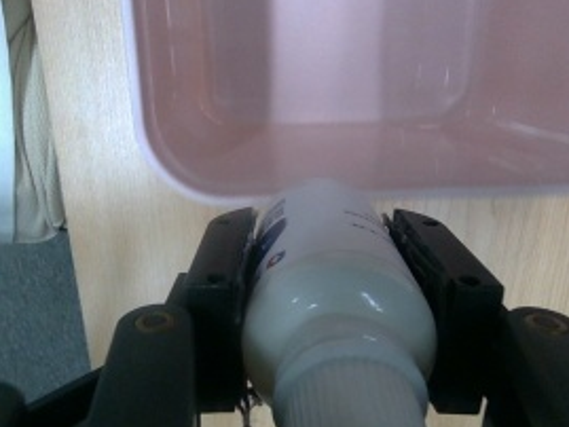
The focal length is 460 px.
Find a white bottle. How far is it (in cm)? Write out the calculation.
Location: (343, 311)
Edge pixels: (243, 331), (432, 329)
Size in pixels = sqrt((432 - 243)^2 + (331 - 329)^2) = 189 px
Actual size: about 3.0 cm
Depth = focal length * actual size / size in pixels = 460 * 3.0 / 189 = 7.3 cm
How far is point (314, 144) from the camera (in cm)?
24.7
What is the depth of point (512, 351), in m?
0.07
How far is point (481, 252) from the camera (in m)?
0.29
